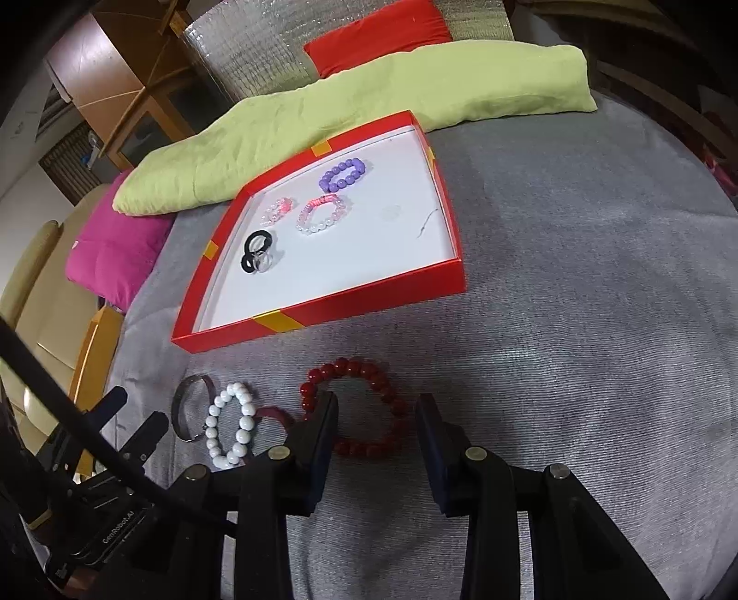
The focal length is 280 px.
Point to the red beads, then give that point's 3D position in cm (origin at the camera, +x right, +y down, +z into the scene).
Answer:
[355, 406], at (-1.0, 4.6, 15.5)

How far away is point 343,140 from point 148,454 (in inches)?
15.26

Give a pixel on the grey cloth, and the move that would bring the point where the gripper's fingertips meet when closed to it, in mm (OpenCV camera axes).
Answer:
(577, 323), offset (112, -37, -1)

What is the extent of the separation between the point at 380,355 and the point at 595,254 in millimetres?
160

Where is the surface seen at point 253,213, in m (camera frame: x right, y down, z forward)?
(-0.164, -0.153, 0.341)

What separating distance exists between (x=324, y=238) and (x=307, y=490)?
0.689ft

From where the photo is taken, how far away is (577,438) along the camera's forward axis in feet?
0.33

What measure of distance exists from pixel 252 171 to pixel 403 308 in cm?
35.2

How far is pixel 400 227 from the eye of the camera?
0.21 metres

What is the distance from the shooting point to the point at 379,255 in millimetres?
203

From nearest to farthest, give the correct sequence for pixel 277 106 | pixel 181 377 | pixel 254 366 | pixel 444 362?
pixel 444 362, pixel 254 366, pixel 181 377, pixel 277 106

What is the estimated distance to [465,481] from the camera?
7.3 centimetres

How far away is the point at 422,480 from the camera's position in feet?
0.40

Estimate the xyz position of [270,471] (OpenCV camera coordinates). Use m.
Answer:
(-0.030, 0.042, 0.070)

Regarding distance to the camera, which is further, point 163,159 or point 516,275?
point 163,159

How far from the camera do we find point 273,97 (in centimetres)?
48.2

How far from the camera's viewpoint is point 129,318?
0.41 metres

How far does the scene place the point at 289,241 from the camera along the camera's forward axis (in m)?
0.26

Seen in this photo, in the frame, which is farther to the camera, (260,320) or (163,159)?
(163,159)
